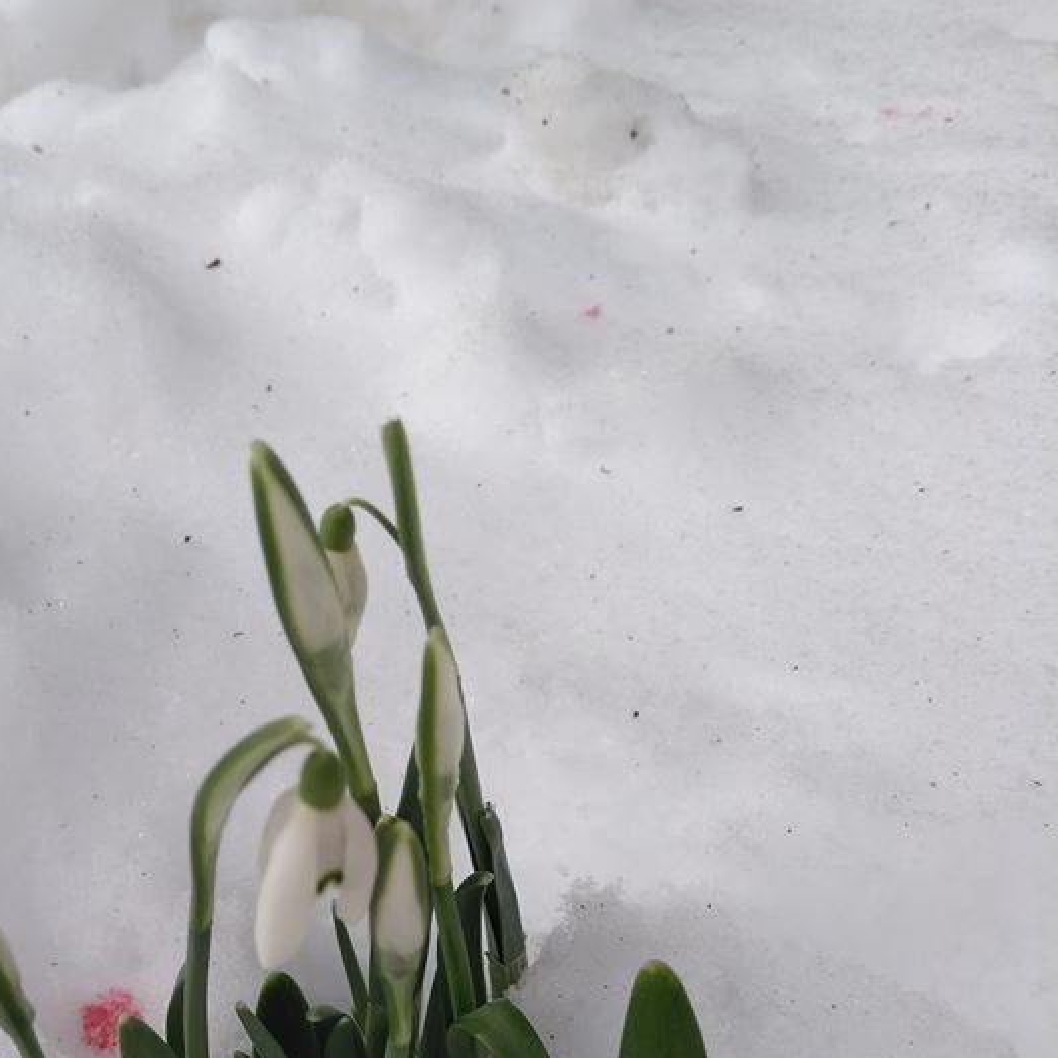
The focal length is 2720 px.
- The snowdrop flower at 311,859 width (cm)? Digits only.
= 1.3
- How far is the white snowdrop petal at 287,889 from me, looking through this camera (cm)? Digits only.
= 29.8
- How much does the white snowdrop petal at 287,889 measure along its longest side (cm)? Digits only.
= 1.8
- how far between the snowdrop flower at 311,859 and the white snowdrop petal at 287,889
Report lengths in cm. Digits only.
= 0.4
